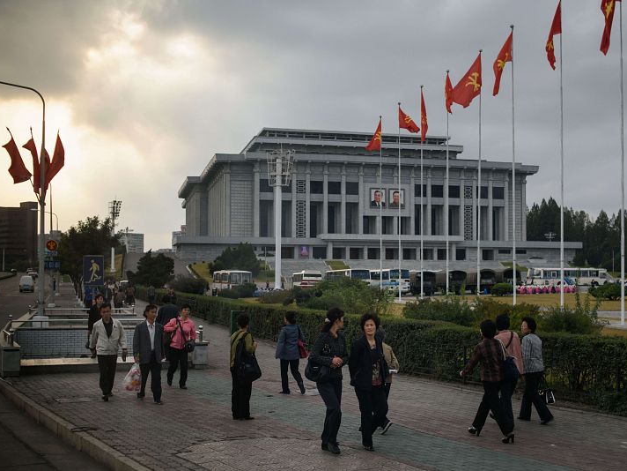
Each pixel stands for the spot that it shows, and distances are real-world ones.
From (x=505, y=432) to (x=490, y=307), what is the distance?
33.8 feet

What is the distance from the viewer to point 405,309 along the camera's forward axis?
2391 centimetres

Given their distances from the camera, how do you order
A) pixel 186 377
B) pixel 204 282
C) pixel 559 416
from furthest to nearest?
pixel 204 282 > pixel 186 377 > pixel 559 416

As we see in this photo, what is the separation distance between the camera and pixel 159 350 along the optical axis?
13408 millimetres

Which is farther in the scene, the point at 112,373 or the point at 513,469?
the point at 112,373

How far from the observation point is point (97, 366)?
17.8 meters

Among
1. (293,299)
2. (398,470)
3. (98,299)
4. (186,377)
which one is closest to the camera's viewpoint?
(398,470)

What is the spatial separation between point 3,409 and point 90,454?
4567 mm

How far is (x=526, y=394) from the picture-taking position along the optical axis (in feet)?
39.8

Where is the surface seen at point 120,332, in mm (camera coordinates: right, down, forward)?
(-3593, 1809, 13660)

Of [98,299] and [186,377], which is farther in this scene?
[98,299]

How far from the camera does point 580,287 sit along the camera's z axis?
7056 centimetres

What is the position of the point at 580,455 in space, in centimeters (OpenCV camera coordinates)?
(347, 286, 965)

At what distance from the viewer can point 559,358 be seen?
14088mm

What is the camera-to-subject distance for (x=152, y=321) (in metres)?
13.4

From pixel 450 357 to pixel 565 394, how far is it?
10.6ft

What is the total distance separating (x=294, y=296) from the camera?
4083 centimetres

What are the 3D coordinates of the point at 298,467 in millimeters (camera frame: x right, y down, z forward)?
(-164, 2619, 8326)

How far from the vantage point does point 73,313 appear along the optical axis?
34.5m

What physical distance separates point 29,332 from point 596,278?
213ft

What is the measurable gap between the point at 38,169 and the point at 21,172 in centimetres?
183

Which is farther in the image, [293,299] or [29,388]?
[293,299]

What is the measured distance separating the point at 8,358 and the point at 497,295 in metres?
44.9
